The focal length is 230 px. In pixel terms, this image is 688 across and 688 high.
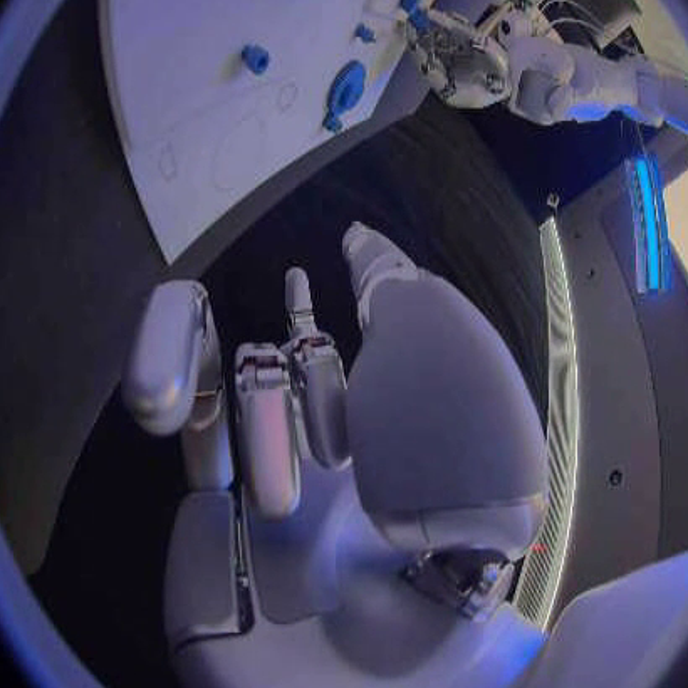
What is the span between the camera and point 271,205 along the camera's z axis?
1.005ft

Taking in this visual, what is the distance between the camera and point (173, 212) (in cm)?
13.8

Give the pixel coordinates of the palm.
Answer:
(422, 406)

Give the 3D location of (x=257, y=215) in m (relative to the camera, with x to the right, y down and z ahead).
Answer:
(-0.126, -0.145, 0.291)

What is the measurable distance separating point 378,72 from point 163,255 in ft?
1.11

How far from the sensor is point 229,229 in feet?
0.82

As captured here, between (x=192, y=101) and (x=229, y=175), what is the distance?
0.09m

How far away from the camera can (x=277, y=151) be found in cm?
20.9

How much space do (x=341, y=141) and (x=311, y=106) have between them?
180mm

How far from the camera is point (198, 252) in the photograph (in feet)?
0.72

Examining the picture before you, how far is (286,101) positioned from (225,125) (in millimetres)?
69

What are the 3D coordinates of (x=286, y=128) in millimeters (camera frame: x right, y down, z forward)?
(-63, -177, 188)

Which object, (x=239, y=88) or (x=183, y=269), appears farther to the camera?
(x=183, y=269)

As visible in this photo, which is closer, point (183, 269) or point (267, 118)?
point (267, 118)

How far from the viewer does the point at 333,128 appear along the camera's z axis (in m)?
0.24

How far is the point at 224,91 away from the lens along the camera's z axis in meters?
0.10

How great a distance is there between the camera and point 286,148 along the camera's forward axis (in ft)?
0.71
